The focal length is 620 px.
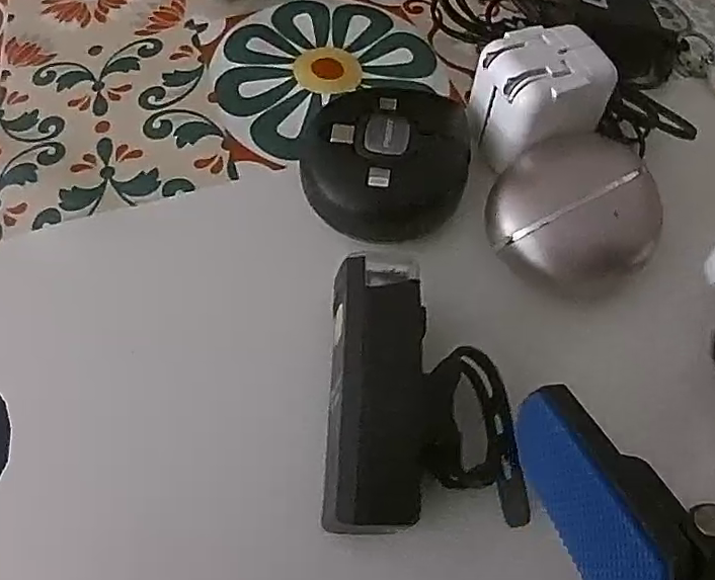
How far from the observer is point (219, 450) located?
0.543 feet

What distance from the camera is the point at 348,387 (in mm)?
149

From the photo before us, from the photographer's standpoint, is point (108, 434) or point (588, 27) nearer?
point (108, 434)

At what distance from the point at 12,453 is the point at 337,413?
0.10m

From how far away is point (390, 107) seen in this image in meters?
0.19

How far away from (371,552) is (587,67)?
157 mm

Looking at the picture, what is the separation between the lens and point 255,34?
24.6cm

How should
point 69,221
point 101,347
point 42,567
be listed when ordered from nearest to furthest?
point 42,567
point 101,347
point 69,221

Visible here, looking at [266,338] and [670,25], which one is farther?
[670,25]

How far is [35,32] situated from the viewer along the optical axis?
24.8 cm

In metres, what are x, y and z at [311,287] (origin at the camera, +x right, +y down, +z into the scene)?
(-0.014, -0.001, 0.191)

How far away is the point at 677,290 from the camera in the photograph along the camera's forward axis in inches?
7.67

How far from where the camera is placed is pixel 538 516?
0.525ft

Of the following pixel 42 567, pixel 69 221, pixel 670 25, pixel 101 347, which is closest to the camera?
pixel 42 567

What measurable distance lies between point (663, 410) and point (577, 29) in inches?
4.97

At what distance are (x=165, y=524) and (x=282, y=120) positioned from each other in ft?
0.48

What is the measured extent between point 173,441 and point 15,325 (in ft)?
0.22

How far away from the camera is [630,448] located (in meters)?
0.17

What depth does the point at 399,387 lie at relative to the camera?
149 millimetres

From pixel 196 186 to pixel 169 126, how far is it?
0.106 feet

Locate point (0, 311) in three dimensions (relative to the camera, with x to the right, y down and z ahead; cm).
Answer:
(-11.6, 1.0, 18.0)

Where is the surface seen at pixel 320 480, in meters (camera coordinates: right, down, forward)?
(-0.009, 0.052, 0.164)
